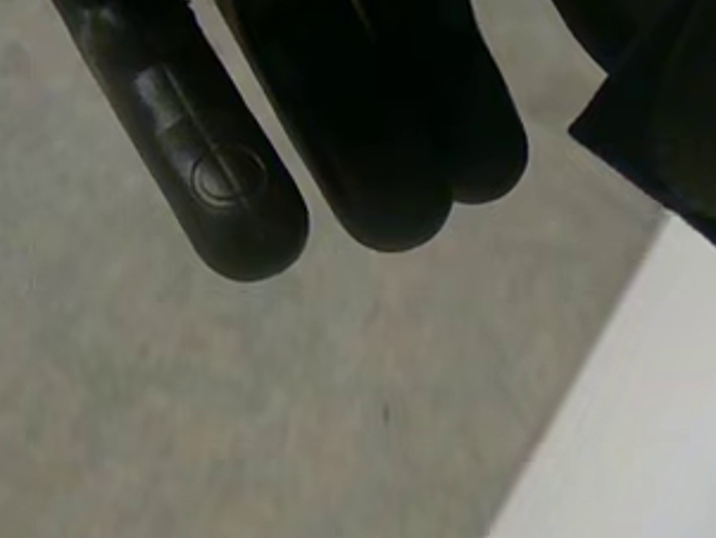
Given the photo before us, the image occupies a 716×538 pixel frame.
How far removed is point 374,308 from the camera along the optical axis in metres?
0.612

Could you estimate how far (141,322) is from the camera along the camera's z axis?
0.596 metres

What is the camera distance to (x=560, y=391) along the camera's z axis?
626 mm

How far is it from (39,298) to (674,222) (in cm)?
40.5

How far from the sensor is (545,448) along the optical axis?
60.6 cm

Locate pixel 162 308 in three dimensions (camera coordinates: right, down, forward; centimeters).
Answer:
(-11.8, 2.4, 59.7)

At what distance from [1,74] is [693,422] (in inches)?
17.46

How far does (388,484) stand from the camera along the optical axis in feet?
2.025

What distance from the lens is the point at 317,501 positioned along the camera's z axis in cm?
61.2

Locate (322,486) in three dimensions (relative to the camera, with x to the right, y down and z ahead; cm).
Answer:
(-2.1, 14.0, 61.2)

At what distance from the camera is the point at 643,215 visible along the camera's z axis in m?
0.629

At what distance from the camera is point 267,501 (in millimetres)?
609

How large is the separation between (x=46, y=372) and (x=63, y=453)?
5.0cm

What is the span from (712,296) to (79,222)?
1.244 ft

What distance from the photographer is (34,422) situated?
591 millimetres

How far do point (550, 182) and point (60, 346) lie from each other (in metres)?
0.326

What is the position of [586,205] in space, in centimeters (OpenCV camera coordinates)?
(15.6, -4.3, 62.5)

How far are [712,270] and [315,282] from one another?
0.813 ft
